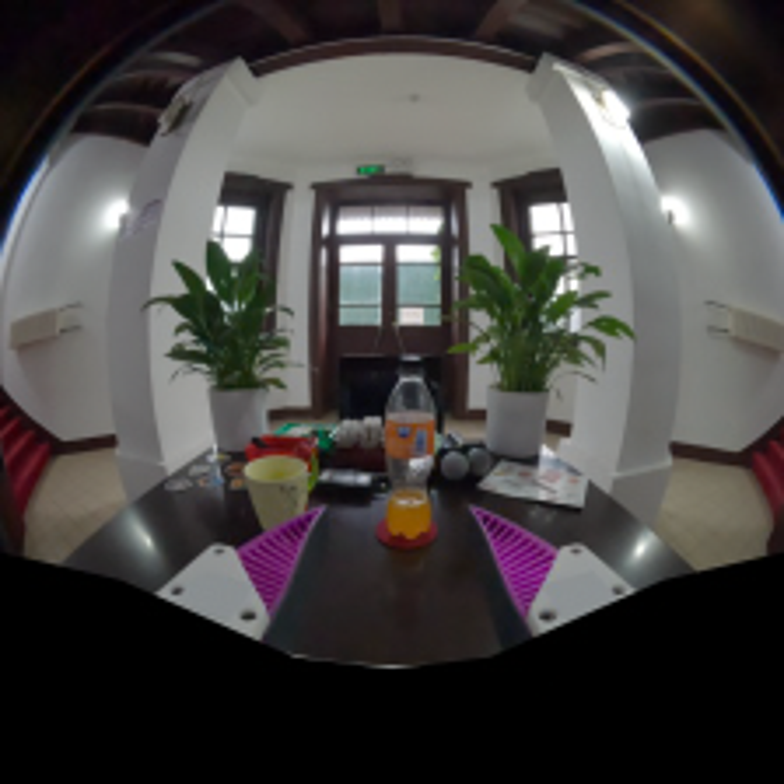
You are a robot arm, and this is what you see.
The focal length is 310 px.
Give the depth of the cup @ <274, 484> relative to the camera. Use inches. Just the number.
14.2

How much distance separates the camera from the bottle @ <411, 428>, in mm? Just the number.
352

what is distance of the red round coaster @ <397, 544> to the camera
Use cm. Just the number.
37.3

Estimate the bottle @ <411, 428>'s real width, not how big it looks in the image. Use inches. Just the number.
2.1

